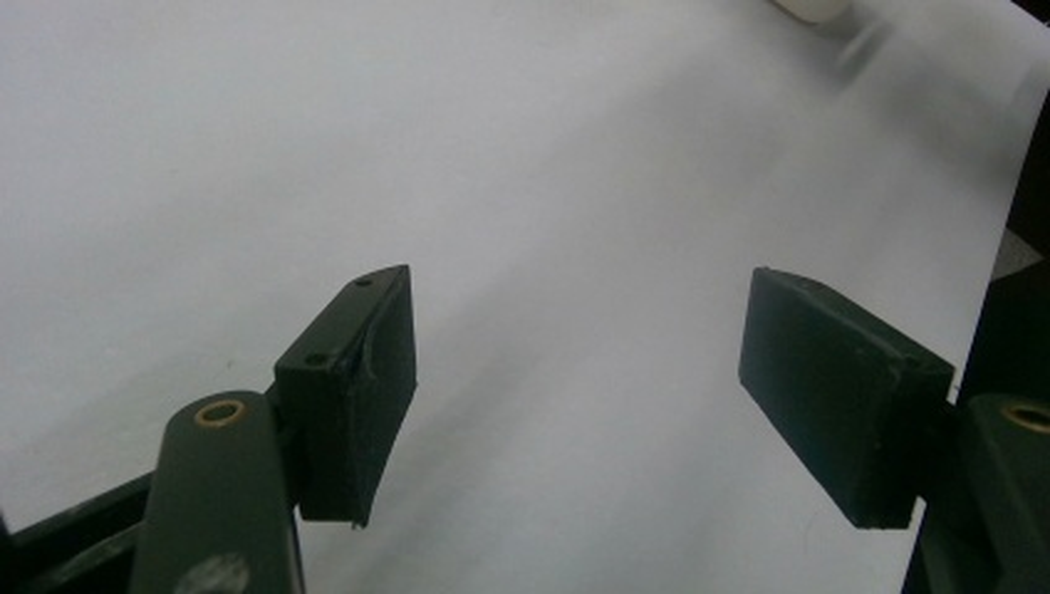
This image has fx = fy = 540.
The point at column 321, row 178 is 0 cm above the table.
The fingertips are 6 cm off the table.
